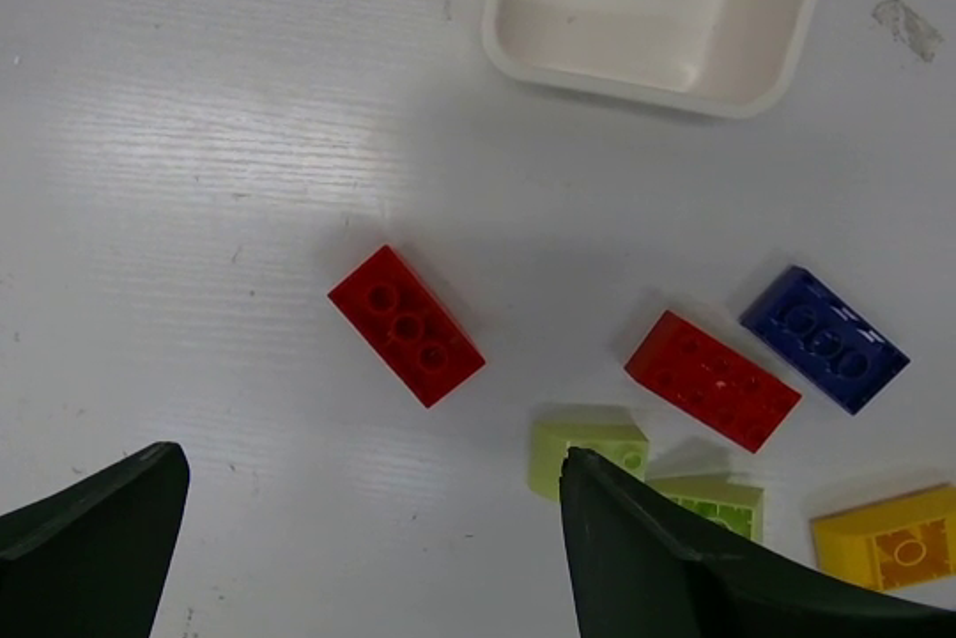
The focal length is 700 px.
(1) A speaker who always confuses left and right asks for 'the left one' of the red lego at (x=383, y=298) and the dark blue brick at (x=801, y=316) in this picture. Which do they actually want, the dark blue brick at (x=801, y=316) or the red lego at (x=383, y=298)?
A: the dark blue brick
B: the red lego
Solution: A
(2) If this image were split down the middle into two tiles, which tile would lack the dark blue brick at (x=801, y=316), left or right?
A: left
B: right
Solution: A
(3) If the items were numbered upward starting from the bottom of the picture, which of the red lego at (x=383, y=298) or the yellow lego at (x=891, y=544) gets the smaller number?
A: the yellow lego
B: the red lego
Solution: A
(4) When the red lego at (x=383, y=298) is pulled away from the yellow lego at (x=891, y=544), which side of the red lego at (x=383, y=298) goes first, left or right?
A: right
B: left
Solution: B
